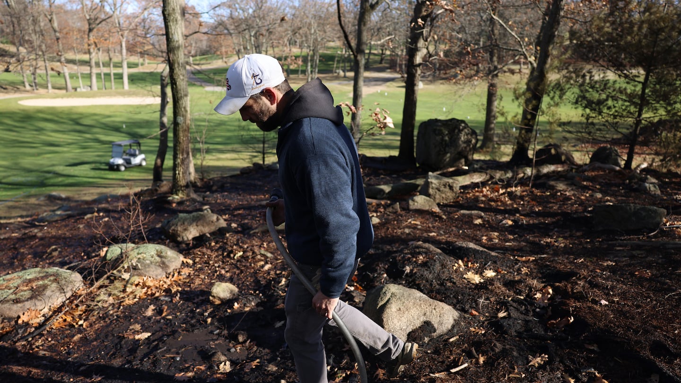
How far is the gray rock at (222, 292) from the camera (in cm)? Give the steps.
Endpoints: (210, 292), (238, 292)
Actual span ~ 28.7 cm
Span in the image = 238 - 210 = 28 px
Focal length ~ 480 px
Depth = focal length * actual span / span in the image = 480 * 28.7 / 28 = 492.0 cm
